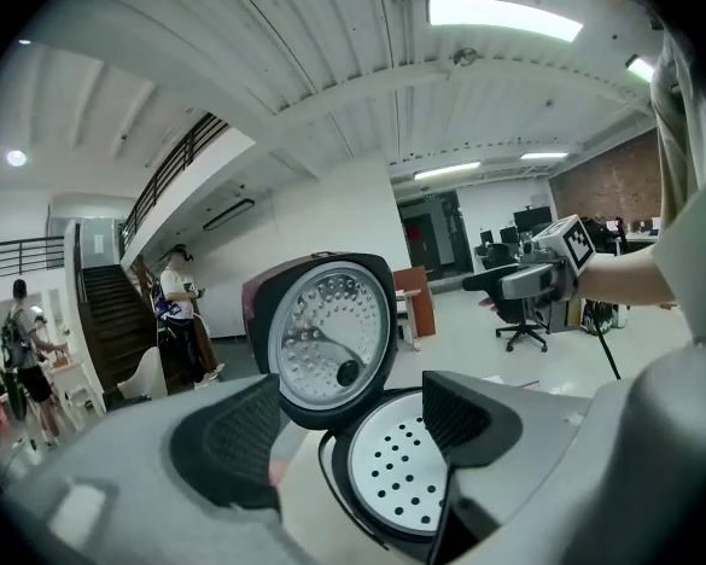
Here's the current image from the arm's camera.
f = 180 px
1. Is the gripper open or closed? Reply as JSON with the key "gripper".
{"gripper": "open"}
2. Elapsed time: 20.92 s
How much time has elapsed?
20.92 seconds
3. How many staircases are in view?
There is one staircase.
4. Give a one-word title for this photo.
Workspace
5. Tell me how far into the scene the raised lid located at 328,339 sits, measured from the camera. Report lengths in metres. Use a full sentence.
Relative to the camera, the raised lid located at 328,339 sits at a depth of 0.26m.
